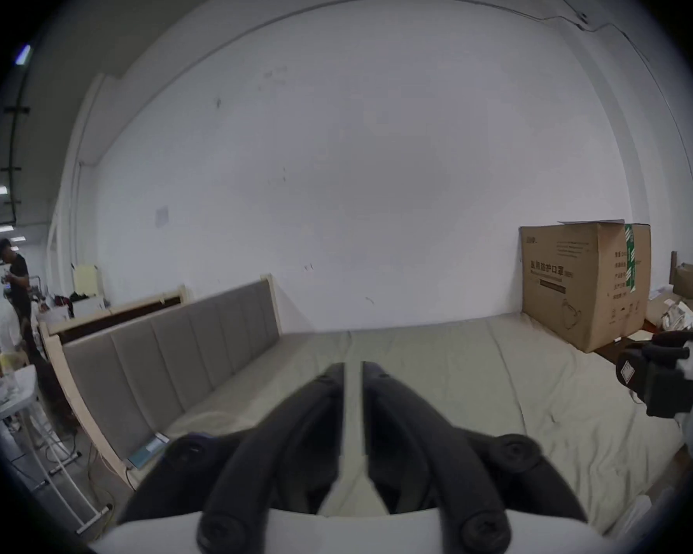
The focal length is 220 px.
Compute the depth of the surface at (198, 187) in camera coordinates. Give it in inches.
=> 52.8 in
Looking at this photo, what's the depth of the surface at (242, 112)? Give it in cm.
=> 118.8 cm
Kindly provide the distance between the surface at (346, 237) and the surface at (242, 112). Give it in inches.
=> 48.4 in
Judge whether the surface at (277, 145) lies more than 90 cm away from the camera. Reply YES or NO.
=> YES
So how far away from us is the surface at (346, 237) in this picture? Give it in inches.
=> 46.9 in
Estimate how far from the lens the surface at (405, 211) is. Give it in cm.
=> 110.7 cm
